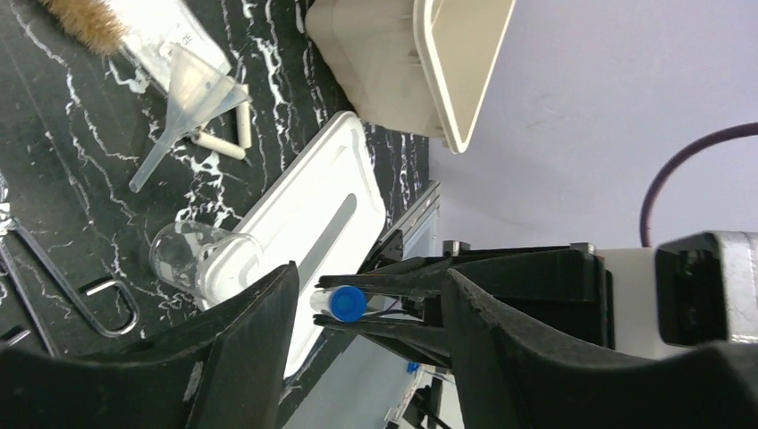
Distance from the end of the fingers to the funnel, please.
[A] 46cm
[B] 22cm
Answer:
B
